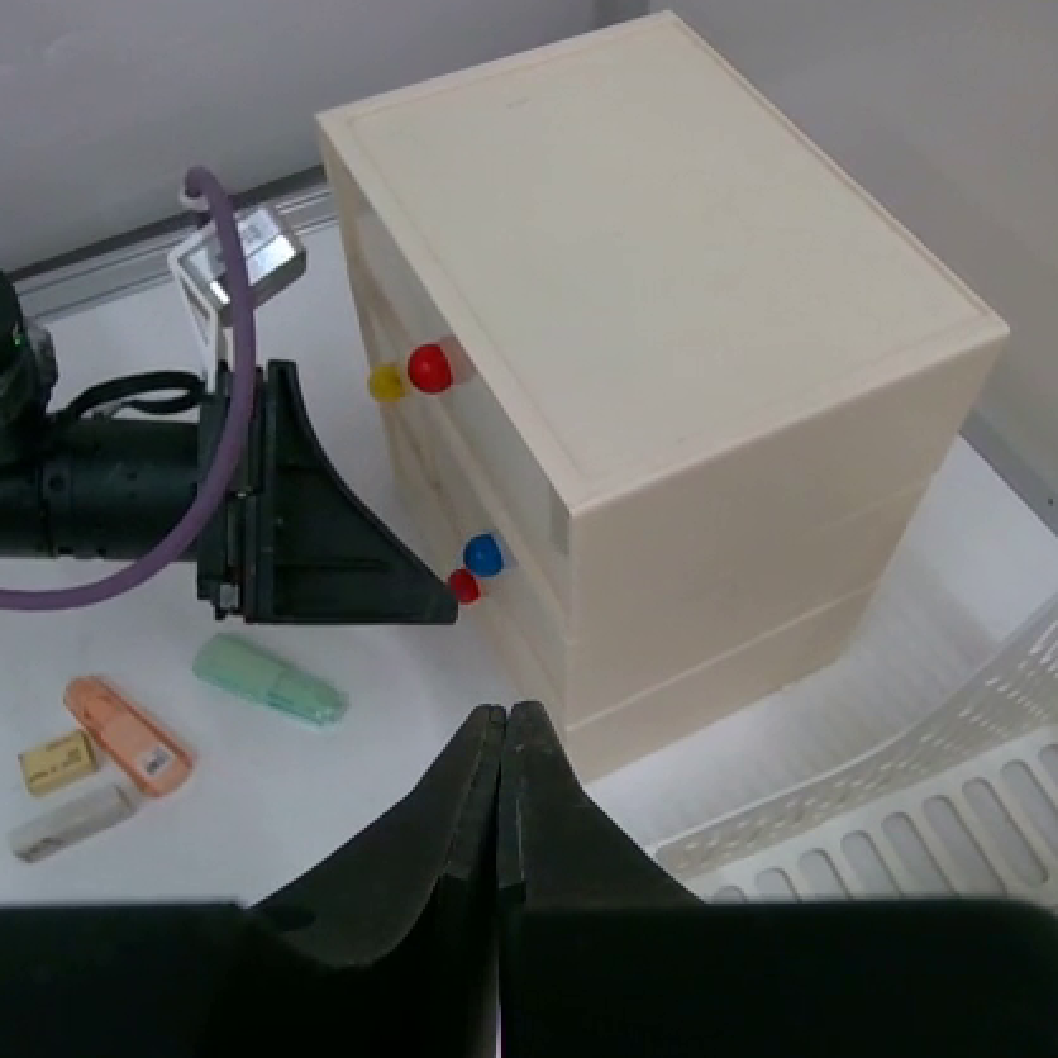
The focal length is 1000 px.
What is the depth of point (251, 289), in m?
0.379
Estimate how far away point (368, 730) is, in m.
0.523
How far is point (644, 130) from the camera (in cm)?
39.8
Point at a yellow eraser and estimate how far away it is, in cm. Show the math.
Location: (62, 760)
Edges: (24, 777), (92, 749)
Span in the image = sqrt((92 - 24)^2 + (777 - 749)^2) = 74 px
True span: about 3.5 cm
Depth = focal length * true span / span in the image = 1000 * 3.5 / 74 = 47.3 cm
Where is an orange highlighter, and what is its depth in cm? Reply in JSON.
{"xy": [145, 753], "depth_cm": 50.2}
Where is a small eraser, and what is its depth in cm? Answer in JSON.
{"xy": [105, 806], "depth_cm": 48.8}
